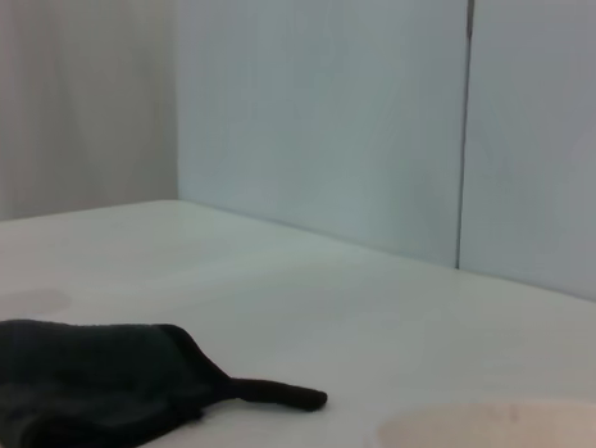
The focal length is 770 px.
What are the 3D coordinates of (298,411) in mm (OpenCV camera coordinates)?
(0, 86, 356)

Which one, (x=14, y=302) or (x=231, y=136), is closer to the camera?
(x=14, y=302)

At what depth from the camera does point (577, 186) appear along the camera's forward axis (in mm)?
499

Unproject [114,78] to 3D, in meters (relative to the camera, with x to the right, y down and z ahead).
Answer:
(-0.269, -0.213, 1.158)

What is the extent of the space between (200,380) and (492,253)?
11.09 inches

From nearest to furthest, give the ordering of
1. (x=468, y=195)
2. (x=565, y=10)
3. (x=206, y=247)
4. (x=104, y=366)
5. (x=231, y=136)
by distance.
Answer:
1. (x=104, y=366)
2. (x=565, y=10)
3. (x=468, y=195)
4. (x=206, y=247)
5. (x=231, y=136)

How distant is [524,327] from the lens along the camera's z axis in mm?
462

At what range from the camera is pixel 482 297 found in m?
0.517

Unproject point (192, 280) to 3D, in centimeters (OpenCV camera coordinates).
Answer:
(-7.5, 4.1, 56.1)

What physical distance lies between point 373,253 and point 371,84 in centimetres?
13.6

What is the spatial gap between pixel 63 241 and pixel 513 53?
0.397 meters

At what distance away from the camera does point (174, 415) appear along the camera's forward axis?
336mm

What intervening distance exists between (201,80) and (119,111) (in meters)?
0.420

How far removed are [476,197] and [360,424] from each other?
0.260 metres

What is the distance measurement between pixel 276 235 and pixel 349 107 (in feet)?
0.437

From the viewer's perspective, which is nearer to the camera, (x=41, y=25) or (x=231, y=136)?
(x=231, y=136)

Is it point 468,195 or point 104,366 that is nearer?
point 104,366

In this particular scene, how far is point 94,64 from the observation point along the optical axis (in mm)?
1187

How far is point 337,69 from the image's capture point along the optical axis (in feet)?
2.101

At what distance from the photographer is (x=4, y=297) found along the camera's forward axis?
525 millimetres

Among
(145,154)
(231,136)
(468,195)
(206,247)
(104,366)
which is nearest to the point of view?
(104,366)

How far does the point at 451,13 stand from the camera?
54.8cm

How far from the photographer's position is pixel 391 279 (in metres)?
0.559
